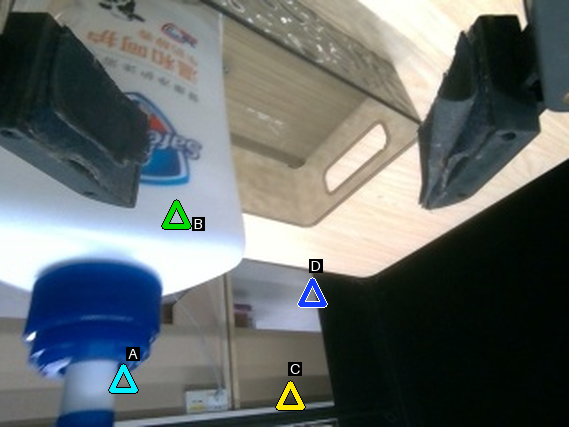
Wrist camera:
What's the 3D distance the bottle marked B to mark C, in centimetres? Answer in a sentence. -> distance from the bottle marked B to mark C is roughly 183 centimetres
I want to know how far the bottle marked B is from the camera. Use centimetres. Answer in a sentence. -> The bottle marked B appears at a camera distance of 14 centimetres.
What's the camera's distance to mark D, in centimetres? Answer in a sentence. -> The estimated depth of mark D from the camera is 245 centimetres.
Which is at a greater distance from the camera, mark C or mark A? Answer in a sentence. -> Out of mark C and mark A, the one further from the camera is mark C.
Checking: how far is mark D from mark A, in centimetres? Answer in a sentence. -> In the real scene, mark D and mark A are separated by 128 centimetres, point to point.
